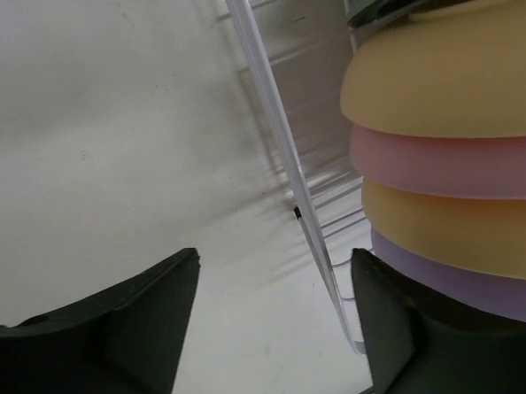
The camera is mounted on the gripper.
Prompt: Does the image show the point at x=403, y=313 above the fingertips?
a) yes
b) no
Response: b)

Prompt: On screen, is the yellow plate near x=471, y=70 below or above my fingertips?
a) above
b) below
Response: a)

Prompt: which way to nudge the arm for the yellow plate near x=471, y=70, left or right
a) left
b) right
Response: b)

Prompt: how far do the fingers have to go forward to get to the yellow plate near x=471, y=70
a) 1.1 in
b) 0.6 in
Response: b)

